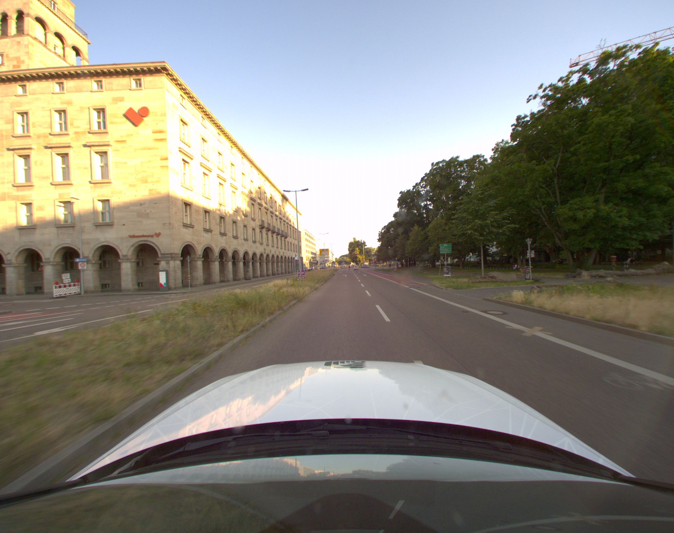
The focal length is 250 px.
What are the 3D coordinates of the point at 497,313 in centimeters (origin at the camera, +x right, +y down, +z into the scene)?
(490, 150, 795)

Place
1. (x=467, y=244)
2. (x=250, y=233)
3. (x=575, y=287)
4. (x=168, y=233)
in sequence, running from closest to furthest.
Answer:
(x=575, y=287)
(x=168, y=233)
(x=467, y=244)
(x=250, y=233)

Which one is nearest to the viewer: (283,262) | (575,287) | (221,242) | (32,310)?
(575,287)

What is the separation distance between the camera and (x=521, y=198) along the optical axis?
1842 centimetres

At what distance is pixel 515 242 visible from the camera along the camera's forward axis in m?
25.5

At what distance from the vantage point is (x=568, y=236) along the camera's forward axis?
21193 millimetres

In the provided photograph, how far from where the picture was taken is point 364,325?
6666mm

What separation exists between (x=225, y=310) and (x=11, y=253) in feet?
105

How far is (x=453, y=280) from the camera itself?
2083 centimetres

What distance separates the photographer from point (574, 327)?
237 inches

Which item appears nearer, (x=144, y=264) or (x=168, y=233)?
(x=168, y=233)

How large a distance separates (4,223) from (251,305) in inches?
1319

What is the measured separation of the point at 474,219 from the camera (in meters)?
20.3

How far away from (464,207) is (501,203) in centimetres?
299

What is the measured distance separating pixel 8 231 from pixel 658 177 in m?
51.2

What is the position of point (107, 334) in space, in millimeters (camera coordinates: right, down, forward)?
(-5061, 1468, 5442)

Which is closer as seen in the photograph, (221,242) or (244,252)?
(221,242)

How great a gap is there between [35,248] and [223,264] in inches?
638

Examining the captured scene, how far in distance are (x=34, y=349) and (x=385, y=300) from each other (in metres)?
10.2

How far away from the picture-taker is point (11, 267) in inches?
916

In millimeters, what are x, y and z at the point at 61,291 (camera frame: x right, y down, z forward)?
(-23801, 2261, 21426)

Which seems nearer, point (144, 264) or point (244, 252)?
point (144, 264)

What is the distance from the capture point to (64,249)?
77.0 ft
